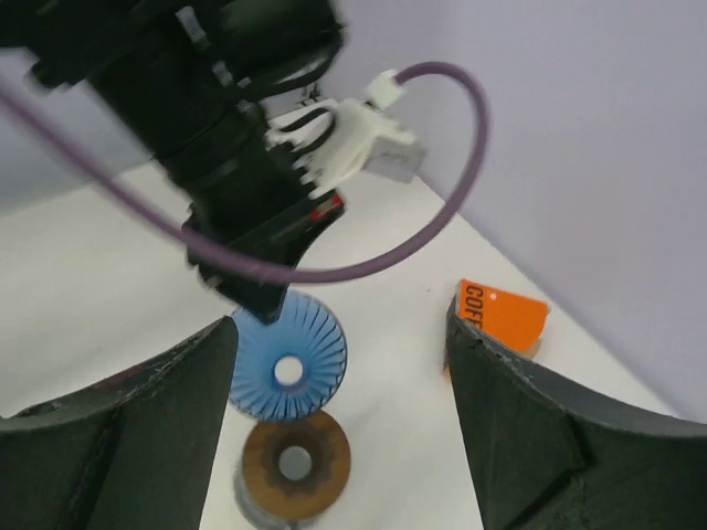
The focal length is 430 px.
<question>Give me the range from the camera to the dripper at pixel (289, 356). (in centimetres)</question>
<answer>34.8 centimetres.</answer>
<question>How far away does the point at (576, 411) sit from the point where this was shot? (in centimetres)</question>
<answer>Approximately 7.4 centimetres.</answer>
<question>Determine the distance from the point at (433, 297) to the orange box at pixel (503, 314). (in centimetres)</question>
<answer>About 10.6 centimetres.</answer>
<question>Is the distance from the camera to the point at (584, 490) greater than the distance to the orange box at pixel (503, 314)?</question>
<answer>No.</answer>
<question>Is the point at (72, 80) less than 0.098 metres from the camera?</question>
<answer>No.</answer>
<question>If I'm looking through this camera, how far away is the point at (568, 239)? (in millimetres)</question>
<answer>Estimated at 627 millimetres.</answer>
